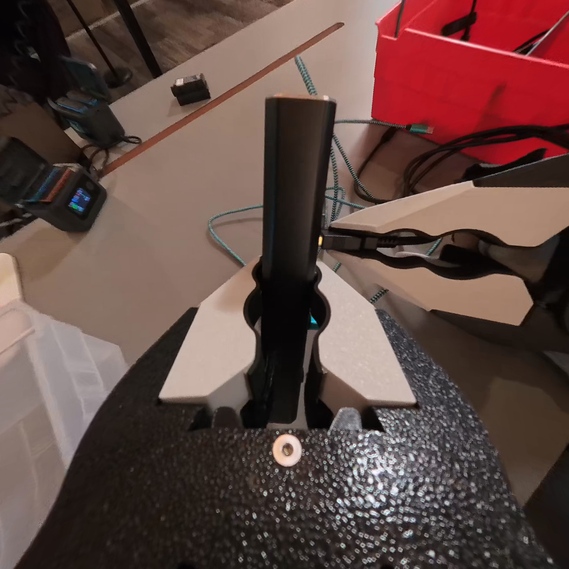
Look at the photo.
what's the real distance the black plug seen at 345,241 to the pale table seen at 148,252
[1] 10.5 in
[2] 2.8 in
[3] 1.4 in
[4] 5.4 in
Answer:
1
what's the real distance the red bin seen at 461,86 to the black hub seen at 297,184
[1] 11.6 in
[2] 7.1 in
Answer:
1
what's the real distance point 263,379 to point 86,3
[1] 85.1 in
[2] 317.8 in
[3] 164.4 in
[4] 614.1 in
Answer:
3
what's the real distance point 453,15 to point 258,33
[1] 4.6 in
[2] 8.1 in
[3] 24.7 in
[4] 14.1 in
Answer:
4
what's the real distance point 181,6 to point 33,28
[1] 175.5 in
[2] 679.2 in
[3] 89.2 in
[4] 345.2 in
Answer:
3
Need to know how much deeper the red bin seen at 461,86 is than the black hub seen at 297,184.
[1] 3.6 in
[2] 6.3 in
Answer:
2
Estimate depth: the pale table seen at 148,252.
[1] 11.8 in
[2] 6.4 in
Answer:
1
